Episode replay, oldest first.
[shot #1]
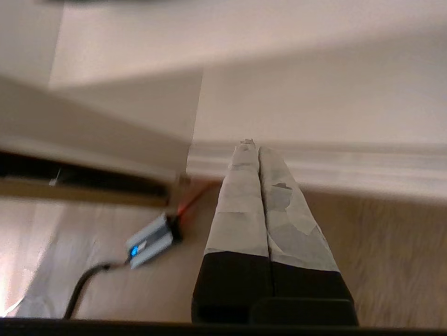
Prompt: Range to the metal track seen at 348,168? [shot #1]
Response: approximately 0.705 meters

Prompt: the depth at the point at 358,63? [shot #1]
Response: approximately 0.722 meters

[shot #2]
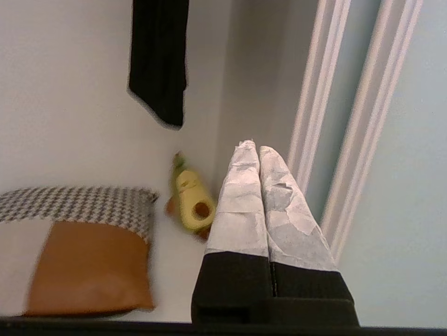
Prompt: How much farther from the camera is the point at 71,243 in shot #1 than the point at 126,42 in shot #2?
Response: 0.668 meters

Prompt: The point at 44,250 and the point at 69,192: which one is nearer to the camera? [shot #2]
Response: the point at 44,250

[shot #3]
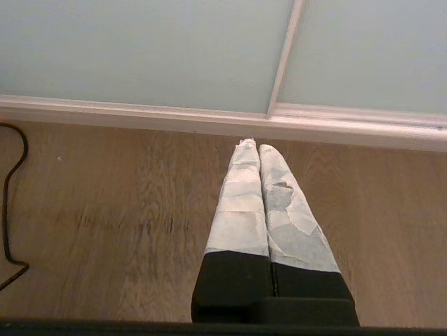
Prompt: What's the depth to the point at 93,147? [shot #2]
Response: approximately 0.781 meters

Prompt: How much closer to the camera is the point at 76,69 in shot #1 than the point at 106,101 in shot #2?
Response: 0.208 meters

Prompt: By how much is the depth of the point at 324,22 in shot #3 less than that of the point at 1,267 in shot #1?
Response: 1.212 meters

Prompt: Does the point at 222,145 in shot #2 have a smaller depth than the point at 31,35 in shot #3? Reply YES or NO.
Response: NO

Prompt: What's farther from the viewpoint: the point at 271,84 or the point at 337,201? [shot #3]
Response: the point at 337,201

